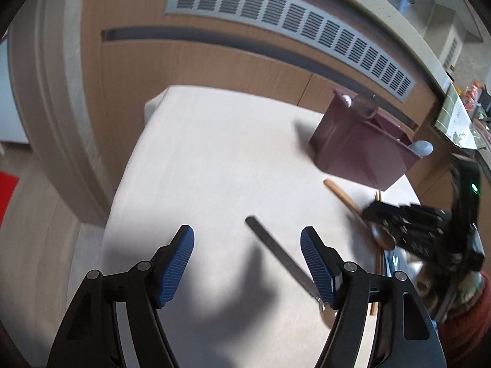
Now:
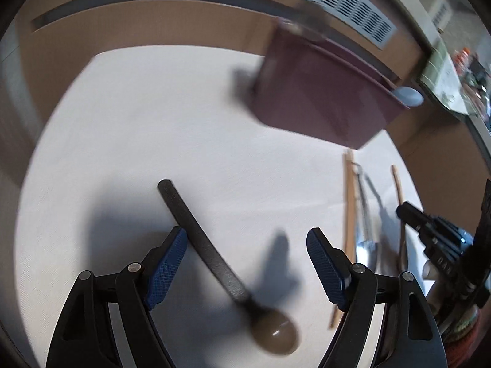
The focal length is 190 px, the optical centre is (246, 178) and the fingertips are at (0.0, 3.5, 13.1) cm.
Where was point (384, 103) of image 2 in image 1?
[405, 156]
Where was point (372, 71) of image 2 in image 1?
[397, 129]
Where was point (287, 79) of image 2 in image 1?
[343, 141]
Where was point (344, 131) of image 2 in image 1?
[376, 178]
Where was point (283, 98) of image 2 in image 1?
[340, 154]
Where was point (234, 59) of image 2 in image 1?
[295, 113]
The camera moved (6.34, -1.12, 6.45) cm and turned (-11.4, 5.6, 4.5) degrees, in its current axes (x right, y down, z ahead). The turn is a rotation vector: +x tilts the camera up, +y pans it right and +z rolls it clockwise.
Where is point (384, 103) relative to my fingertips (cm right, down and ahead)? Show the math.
In image 1: (405, 156)
Lens distortion: too large to triangulate
Estimated depth ≈ 15.7 cm
Right of the camera ≈ 15.4 cm
Down from the camera ≈ -8.4 cm
From the fingertips = (right, down, depth) - fingertips = (15.4, -8.4, 15.7) - (0.0, 3.5, 13.1) = (15.4, -11.9, 2.6) cm
Would the fingertips close on that exact spot? no
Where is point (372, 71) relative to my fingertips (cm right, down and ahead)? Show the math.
In image 1: (397, 129)
Lens distortion: too large to triangulate
Estimated depth ≈ 19.3 cm
Right of the camera ≈ 18.1 cm
Down from the camera ≈ -15.3 cm
From the fingertips = (right, down, depth) - fingertips = (18.1, -15.3, 19.3) - (0.0, 3.5, 13.1) = (18.1, -18.8, 6.2) cm
Would the fingertips close on that exact spot? no
